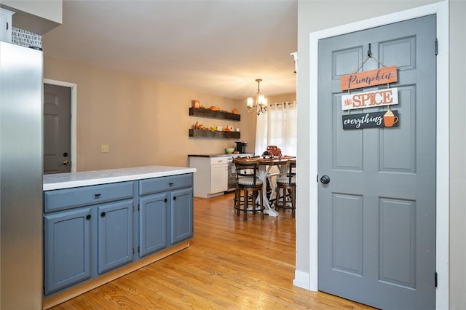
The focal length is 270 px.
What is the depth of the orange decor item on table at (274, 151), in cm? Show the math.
Edges: (266, 150), (281, 150)
Physical size ≈ 27.2 cm
Apparent size = 281 − 266 = 15 px
Distance from the camera = focal length × physical size ÷ apparent size = 270 × 27.2 ÷ 15 = 489.6 cm
